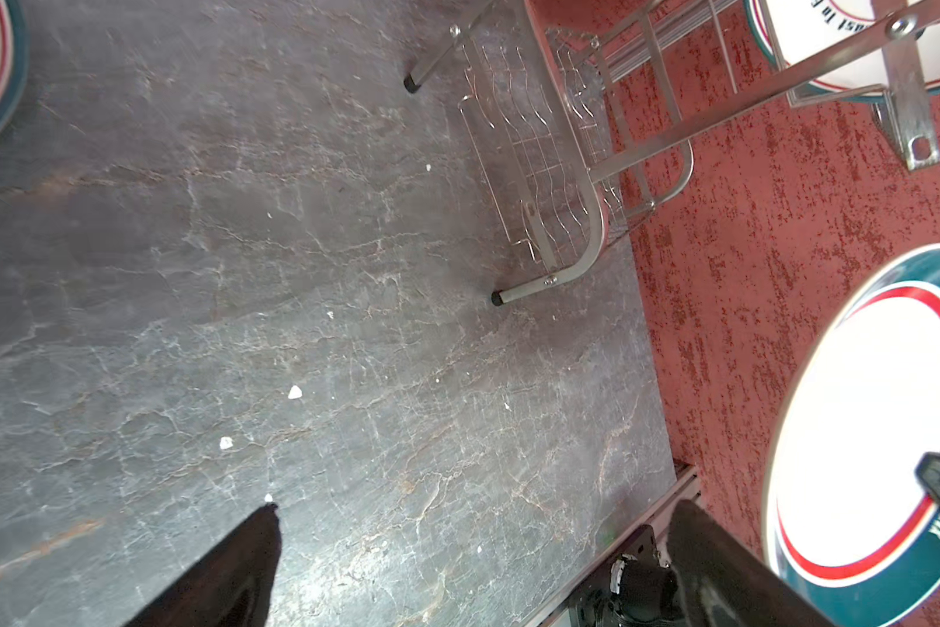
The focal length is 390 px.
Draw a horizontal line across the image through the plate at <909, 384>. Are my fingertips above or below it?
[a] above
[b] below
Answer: [b] below
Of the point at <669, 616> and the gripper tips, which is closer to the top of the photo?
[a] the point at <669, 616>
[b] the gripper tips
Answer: [b] the gripper tips
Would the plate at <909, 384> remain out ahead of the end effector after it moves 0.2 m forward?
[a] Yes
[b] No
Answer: [b] No
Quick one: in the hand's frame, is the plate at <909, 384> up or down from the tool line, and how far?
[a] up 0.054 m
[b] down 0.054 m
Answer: [b] down 0.054 m
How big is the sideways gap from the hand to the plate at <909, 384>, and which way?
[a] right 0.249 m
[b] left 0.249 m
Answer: [a] right 0.249 m
